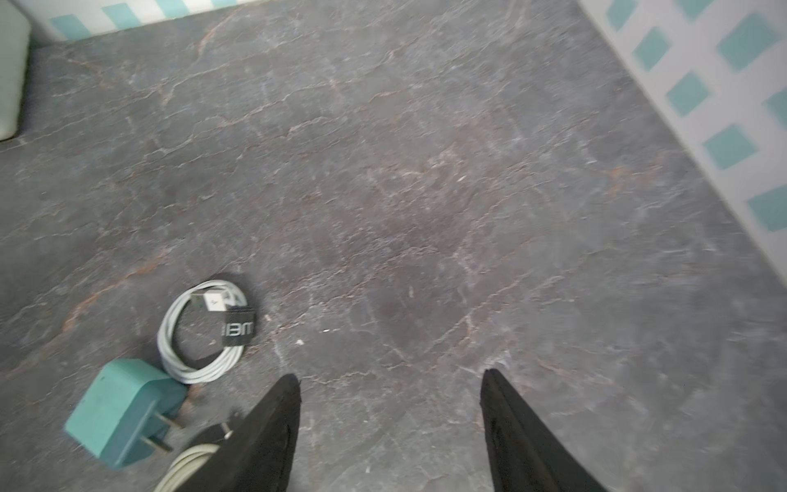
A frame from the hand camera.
(1) Lateral shift needed to align the end effector with the adapter at (x=119, y=405) in meters? Number only. Count right as positive.
Solution: -0.159
(2) Which way, up or down in the wrist camera picture, should the jaws move so they point straight at the adapter at (x=119, y=405)?
Solution: down
(3) How far does the hand have to reach forward to get level with the adapter at (x=119, y=405) in meters? Number only.
Solution: 0.040
